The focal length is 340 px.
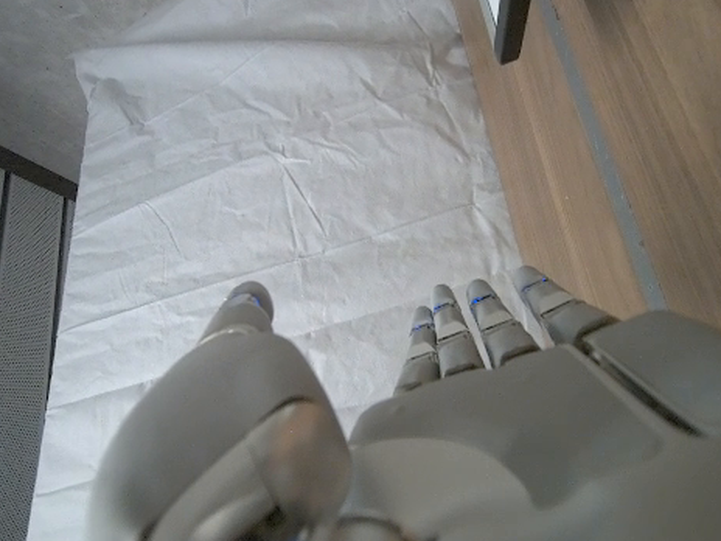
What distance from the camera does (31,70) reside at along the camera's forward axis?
1.078m

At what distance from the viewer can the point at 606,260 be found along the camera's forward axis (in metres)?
0.261

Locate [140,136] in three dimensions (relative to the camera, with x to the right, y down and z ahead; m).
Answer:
(-0.468, -0.262, 0.762)

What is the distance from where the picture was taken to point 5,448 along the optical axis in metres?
1.093

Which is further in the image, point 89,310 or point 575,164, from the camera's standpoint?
point 89,310

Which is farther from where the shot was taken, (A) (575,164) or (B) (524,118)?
(B) (524,118)

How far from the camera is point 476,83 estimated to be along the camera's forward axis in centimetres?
56.6

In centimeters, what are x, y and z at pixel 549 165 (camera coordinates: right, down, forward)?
(18.6, -9.4, 33.7)

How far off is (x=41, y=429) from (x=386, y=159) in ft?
4.786

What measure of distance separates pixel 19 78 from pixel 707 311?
1.611 m

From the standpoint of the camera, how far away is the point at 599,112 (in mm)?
236

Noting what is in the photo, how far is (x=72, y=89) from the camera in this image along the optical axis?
1134 millimetres

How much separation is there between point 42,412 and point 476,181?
156.6cm

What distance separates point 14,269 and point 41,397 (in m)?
0.425

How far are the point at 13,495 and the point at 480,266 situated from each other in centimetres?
152.2

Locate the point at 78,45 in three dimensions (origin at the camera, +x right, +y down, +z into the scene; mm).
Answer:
(-794, -580, 1023)

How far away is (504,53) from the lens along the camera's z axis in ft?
0.638

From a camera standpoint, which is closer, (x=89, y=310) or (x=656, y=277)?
(x=656, y=277)

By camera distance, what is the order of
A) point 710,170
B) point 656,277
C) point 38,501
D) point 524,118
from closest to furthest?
point 710,170 < point 656,277 < point 524,118 < point 38,501

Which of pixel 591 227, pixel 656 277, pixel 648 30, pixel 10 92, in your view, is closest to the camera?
pixel 648 30

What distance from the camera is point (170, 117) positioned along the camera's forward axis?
2.464 feet

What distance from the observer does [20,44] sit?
39.75 inches

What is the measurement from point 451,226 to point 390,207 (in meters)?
0.101
